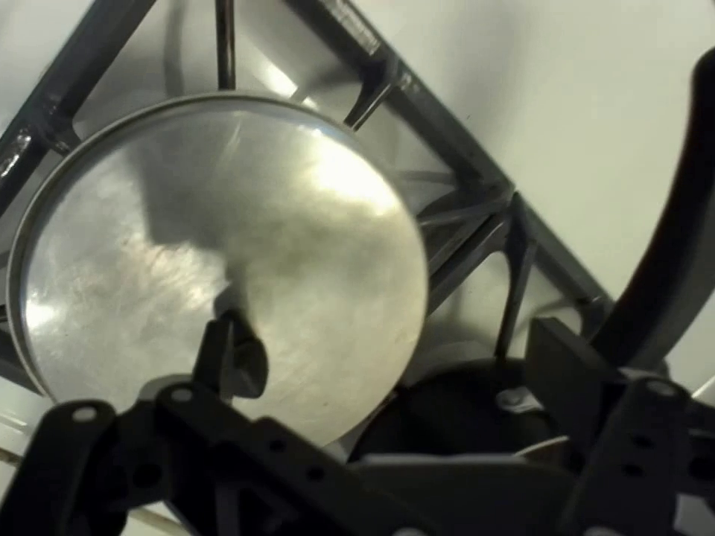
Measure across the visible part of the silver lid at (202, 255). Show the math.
Actual span ≈ 14.8 cm
Endpoints: (20, 226), (426, 292)
Span in pixels = √((426 - 20)² + (292 - 226)²) = 411 px
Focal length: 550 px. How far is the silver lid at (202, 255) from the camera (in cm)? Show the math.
Distance = focal length × actual span / span in pixels = 550 × 14.8 / 411 = 19.8 cm
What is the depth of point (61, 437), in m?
0.101
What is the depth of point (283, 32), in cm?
27.7
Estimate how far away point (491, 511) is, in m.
0.085
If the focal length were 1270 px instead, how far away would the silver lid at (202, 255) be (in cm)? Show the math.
Distance = focal length × actual span / span in pixels = 1270 × 14.8 / 411 = 45.7 cm
